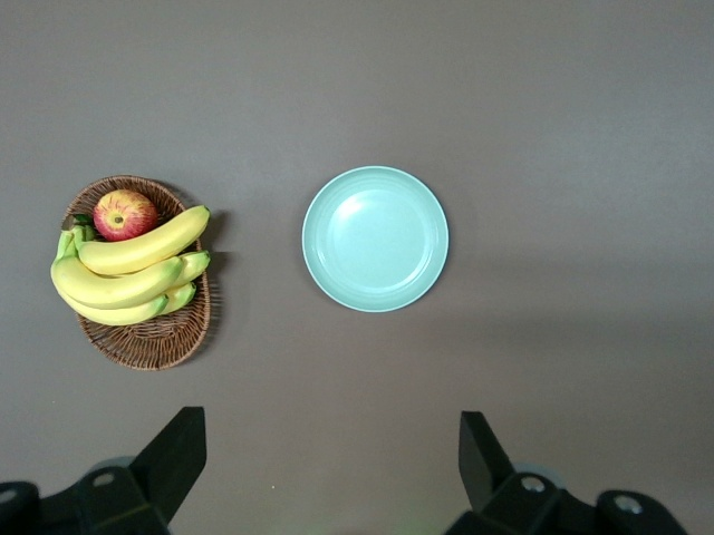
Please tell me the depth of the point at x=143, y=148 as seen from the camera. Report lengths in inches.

24.1 inches

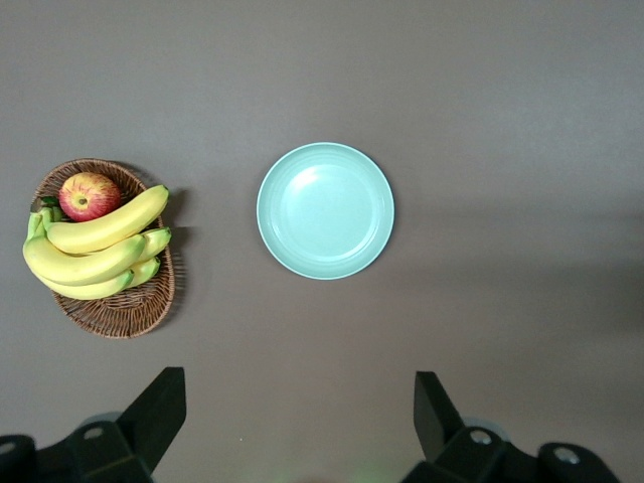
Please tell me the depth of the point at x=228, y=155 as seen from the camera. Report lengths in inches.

22.8 inches

